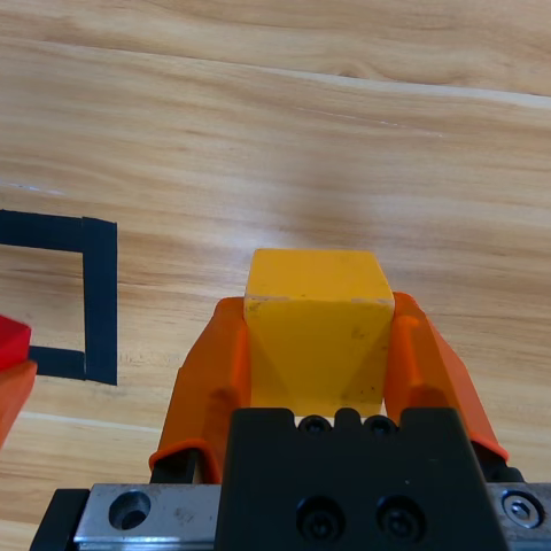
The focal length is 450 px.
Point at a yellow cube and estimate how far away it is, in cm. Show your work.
Location: (317, 304)
Edge pixels: (249, 331), (389, 334)
Span in pixels = sqrt((389 - 249)**2 + (334 - 331)**2) = 140 px
Actual span ~ 4.0 cm
Distance from the camera = focal length * actual span / span in pixels = 450 * 4.0 / 140 = 12.9 cm
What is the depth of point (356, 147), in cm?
23.2
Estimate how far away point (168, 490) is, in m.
0.078
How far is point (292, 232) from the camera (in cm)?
24.6
